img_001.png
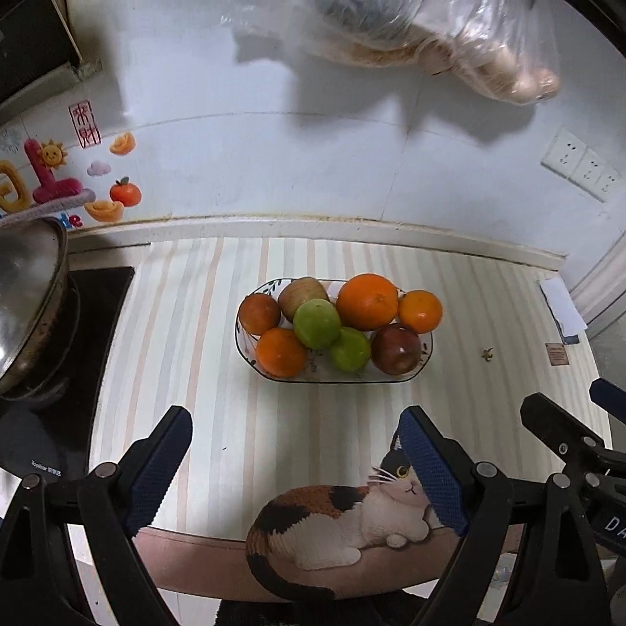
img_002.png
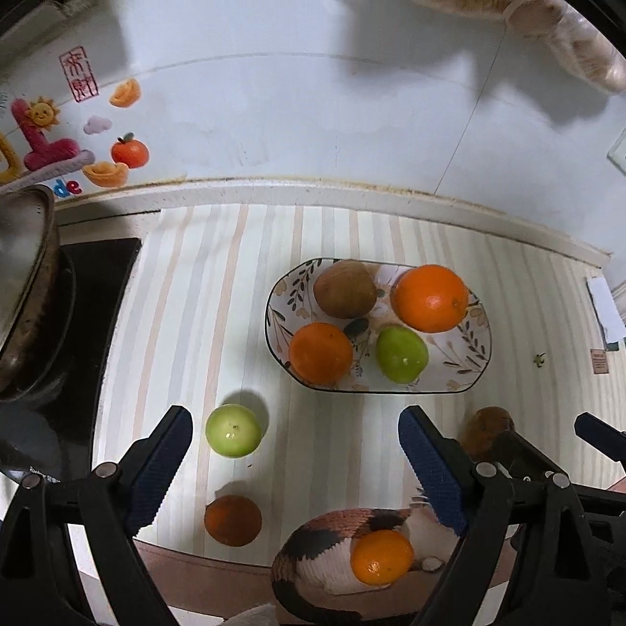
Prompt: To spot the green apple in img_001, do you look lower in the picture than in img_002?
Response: no

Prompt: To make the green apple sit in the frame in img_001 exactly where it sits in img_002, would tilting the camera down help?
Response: no

